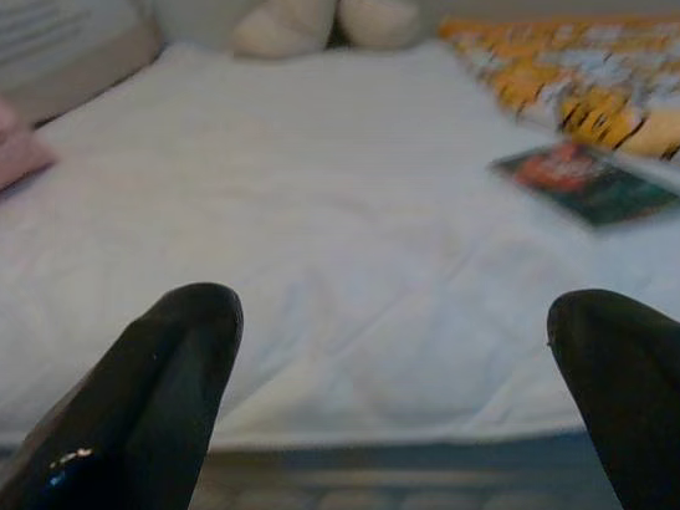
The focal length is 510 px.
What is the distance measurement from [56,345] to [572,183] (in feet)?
1.802

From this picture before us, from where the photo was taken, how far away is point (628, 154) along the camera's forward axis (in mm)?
641

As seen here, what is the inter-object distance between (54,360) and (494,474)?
1.178 feet

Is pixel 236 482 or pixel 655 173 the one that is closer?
pixel 236 482

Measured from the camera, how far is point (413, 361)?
38.1 cm

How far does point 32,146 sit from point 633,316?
81.9 centimetres

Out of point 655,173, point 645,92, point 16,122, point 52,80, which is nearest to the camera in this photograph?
point 655,173

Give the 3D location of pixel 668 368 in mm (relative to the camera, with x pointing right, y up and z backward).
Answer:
(46, -16, -67)

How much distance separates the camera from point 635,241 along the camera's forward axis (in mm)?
469

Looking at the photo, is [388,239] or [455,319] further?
[388,239]

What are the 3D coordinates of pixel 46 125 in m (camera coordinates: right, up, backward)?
(-0.532, 0.236, -0.923)

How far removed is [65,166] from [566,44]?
1091 millimetres

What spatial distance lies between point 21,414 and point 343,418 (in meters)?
0.249

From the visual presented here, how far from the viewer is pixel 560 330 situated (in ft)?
0.324

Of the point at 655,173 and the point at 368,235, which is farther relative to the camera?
the point at 655,173

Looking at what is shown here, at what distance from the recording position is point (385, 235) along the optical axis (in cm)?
50.3

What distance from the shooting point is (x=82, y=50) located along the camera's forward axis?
1.064 meters

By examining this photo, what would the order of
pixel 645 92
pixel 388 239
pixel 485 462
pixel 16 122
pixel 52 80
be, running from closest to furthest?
1. pixel 485 462
2. pixel 388 239
3. pixel 16 122
4. pixel 645 92
5. pixel 52 80

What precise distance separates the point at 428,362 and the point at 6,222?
0.519 metres

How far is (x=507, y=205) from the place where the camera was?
538 mm

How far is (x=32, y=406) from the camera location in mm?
390

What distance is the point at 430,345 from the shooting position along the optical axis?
1.271 feet

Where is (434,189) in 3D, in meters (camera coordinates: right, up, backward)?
(0.114, 0.078, -0.592)
